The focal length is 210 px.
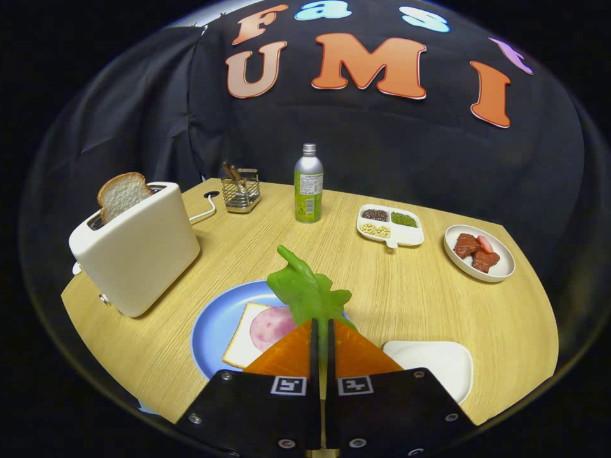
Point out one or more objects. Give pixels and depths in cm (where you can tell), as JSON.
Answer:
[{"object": "plate", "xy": [216, 331], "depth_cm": 21.7}, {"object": "toaster", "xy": [135, 254]}, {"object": "bread", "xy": [244, 343], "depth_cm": 19.5}]

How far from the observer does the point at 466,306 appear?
252mm

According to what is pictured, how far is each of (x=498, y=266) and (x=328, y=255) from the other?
0.402m

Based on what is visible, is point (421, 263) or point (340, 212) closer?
point (421, 263)

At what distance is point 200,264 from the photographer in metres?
0.351

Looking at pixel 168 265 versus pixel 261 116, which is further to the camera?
pixel 261 116

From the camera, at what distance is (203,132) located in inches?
32.66

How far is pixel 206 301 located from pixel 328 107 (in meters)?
0.685

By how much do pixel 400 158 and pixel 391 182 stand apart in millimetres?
101

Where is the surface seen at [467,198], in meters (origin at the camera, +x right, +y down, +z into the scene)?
(0.547, -0.130, 0.548)

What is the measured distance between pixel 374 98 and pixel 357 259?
551mm

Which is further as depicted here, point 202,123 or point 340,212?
point 202,123

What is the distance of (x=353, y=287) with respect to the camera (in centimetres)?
31.4

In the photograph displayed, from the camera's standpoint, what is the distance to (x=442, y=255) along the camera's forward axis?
37.5 centimetres

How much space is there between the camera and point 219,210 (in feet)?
1.762

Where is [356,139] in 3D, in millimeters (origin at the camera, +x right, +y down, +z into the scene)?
(158, -333, 601)

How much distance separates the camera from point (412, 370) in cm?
5.9

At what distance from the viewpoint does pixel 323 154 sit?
68.2 centimetres
